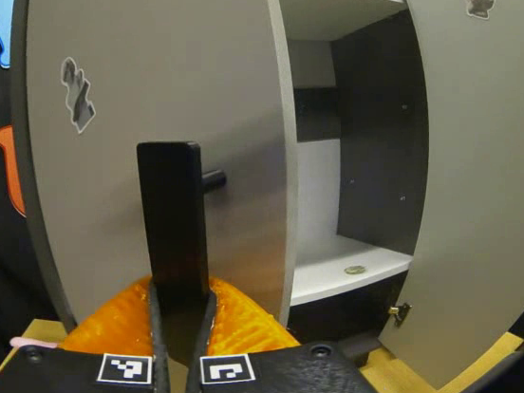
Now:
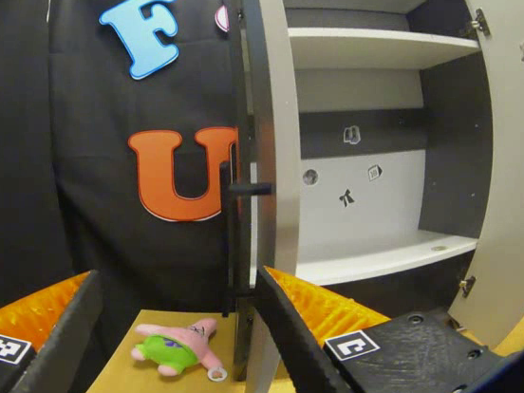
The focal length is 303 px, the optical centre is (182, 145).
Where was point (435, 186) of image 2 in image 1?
[353, 185]
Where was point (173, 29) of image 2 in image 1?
hidden
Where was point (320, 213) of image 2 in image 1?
hidden
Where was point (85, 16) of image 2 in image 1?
out of view
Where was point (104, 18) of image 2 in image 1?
out of view
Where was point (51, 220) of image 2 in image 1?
out of view
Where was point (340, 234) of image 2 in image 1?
hidden
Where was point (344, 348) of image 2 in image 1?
on the gripper
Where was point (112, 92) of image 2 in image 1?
out of view
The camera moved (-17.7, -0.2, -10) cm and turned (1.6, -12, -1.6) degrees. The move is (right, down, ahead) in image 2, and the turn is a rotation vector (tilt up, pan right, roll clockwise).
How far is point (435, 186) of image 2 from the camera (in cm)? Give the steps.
Match in image 1: (353, 185)
Lens distortion: too large to triangulate
Depth ≈ 52.1 cm
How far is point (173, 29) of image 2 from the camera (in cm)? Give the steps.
Match in image 1: hidden, so can't triangulate
Depth ≈ 83.6 cm
